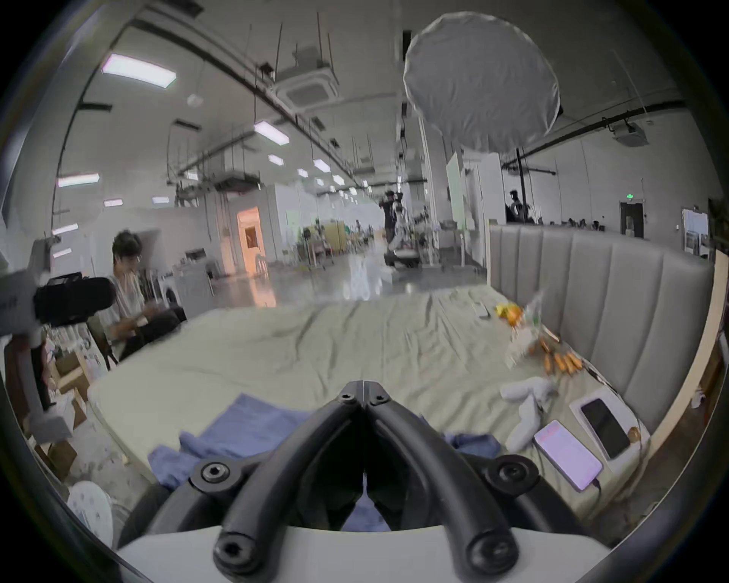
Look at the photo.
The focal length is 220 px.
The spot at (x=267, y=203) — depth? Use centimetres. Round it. 667 centimetres.
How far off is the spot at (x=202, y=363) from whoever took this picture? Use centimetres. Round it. 67 centimetres.
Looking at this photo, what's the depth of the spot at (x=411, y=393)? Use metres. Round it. 0.48 metres.
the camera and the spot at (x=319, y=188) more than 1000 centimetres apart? No.
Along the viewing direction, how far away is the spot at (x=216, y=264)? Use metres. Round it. 6.68 metres.
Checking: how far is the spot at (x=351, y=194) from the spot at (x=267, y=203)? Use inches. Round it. 120 inches.
